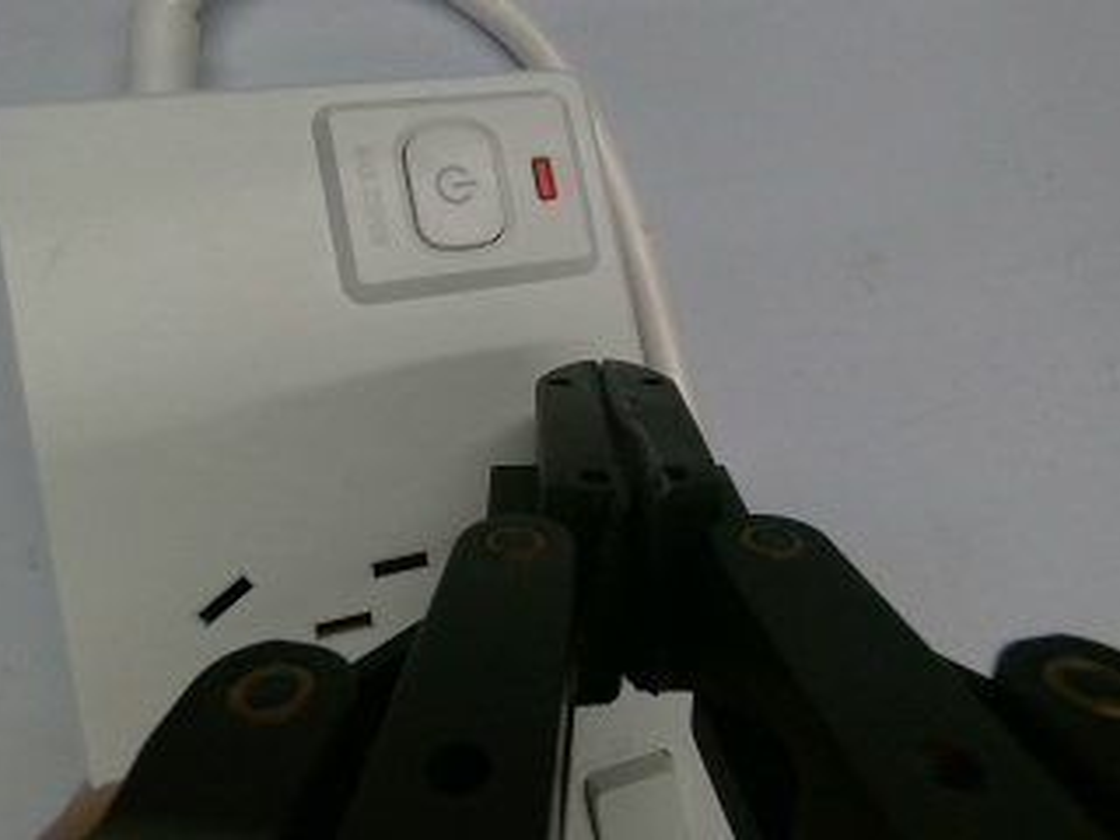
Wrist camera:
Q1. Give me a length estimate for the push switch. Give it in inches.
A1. 0.7

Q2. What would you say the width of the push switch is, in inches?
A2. 0.5

